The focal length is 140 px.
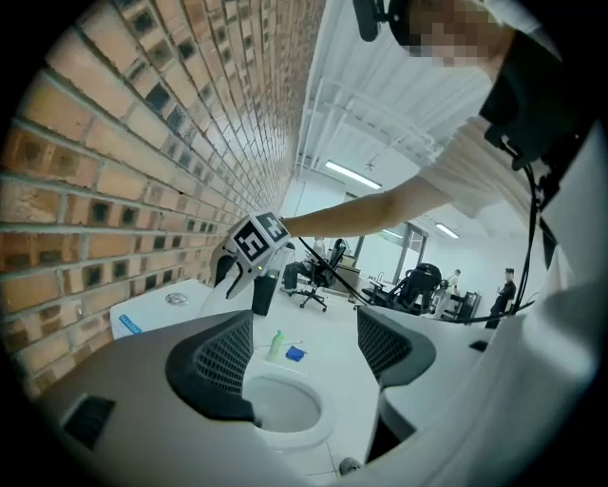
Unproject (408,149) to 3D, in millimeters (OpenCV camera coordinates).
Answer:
(1698, -1470, 1843)

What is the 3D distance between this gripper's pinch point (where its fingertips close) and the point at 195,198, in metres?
0.53

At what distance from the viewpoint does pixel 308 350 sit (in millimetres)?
1153

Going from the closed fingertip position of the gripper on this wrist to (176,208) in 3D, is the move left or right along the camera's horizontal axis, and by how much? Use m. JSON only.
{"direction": "left", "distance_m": 0.396}

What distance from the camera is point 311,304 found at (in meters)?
2.30

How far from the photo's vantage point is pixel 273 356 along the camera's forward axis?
949mm

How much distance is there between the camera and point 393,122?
1.25 meters

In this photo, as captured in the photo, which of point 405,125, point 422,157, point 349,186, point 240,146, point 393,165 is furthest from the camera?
point 349,186

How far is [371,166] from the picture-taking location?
2.24m

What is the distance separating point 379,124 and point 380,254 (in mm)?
3333

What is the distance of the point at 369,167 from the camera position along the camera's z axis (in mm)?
2283

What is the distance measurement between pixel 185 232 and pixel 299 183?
3.25 metres

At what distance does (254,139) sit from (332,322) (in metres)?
2.23

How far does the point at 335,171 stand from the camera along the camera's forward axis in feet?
10.76

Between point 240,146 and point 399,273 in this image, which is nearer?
point 240,146

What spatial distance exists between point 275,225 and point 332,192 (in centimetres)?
349.2

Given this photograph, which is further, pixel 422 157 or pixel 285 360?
pixel 422 157

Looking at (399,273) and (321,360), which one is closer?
(321,360)

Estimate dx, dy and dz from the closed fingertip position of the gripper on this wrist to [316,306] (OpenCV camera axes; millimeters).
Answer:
(173, 1113, 2197)

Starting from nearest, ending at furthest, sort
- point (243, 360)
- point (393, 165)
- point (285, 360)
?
point (243, 360) → point (285, 360) → point (393, 165)

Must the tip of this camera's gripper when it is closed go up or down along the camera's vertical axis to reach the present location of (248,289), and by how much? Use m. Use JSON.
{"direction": "down", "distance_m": 0.053}

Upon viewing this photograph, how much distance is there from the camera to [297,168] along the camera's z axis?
335.2cm

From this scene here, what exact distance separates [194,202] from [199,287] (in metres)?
0.30

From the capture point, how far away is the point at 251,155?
71.6 cm

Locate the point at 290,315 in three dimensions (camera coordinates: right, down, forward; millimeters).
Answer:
(-209, 1004, 1734)

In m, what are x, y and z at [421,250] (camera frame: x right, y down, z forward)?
(3.733, 0.392, 3.914)

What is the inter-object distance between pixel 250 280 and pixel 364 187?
386.8 cm
